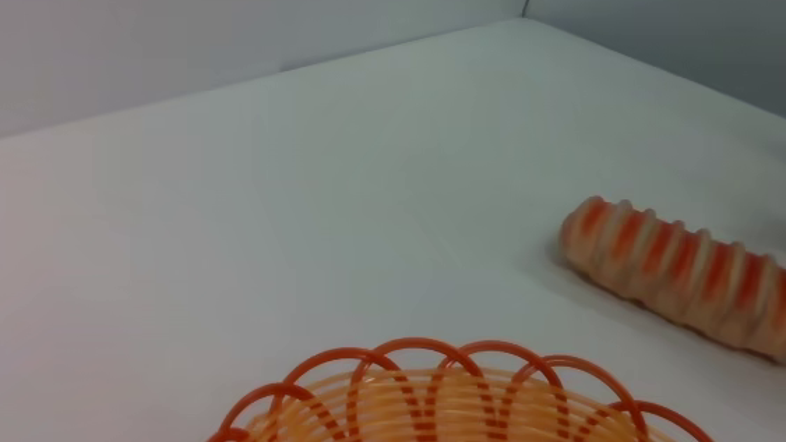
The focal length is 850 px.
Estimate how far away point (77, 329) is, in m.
0.34
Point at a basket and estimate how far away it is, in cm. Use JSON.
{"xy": [380, 425], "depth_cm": 30.7}
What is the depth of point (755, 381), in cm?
40.6
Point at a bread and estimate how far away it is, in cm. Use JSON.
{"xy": [732, 293], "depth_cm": 41.2}
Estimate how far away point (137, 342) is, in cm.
33.6
